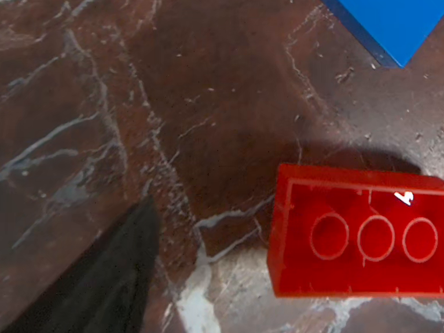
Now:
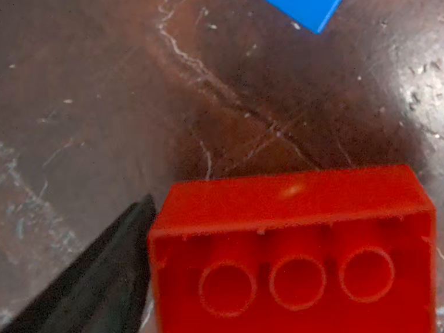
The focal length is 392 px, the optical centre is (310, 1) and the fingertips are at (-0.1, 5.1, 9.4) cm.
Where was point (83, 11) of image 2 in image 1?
[237, 27]
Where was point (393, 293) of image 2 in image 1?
[435, 257]
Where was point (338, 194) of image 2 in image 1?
[407, 176]
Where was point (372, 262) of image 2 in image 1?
[423, 230]
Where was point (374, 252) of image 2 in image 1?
[425, 223]
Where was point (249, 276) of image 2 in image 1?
[346, 228]
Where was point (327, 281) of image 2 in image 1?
[395, 240]
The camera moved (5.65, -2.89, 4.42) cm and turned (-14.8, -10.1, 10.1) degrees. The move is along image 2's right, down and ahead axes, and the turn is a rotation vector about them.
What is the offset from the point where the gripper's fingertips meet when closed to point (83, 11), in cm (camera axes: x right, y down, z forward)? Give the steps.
Same point in image 1: (237, 27)
Lens distortion: small
Without the rotation = (237, 27) rotated by (14.8, 10.1, -10.1) degrees = (303, -68)
Shift in x = 303 - 83 = 220 px
Pixels from centre = 303 - 310 = -7 px
Depth = (focal length * move right - pixels from centre * move ahead) / shift = (392 * 5.65 - (-7) * 4.42) / 220 = (2214.8 - (-30.94)) / 220 = 2245.74 / 220 = 10.2 cm
Right of the camera = (x - centre x) * depth / focal length = (83 - 310) * 10.2 / 392 = -5.9 cm
Down from the camera = (y - centre y) * depth / focal length = (11 - 1) * 10.2 / 392 = 0.3 cm
Offset = (right, down, depth) - fingertips = (-5.9, 0.3, 10.2) - (-0.1, 5.1, 9.4) = (-5.8, -4.8, 0.8) cm
If I closed now, would that point be between the fingertips? no
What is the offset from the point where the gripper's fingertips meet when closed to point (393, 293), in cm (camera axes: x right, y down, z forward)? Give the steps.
Same point in image 1: (435, 257)
Lens distortion: small
Without the rotation = (435, 257) rotated by (14.8, 10.1, -10.1) degrees = (530, 116)
Shift in y = 116 - 293 = -177 px
Pixels from centre = 116 - 1 = 115 px
Depth = (focal length * move down - pixels from centre * move ahead) / shift = (392 * (-2.89) - 115 * 4.42) / (-177) = (-1132.88 - 508.3) / (-177) = -1641.18 / (-177) = 9.3 cm
Right of the camera ≈ 2.0 cm
Down from the camera ≈ 6.5 cm
Offset = (right, down, depth) - fingertips = (2.0, 6.5, 9.3) - (-0.1, 5.1, 9.4) = (2.1, 1.4, -0.1) cm
If I closed now, would that point be between the fingertips? maybe
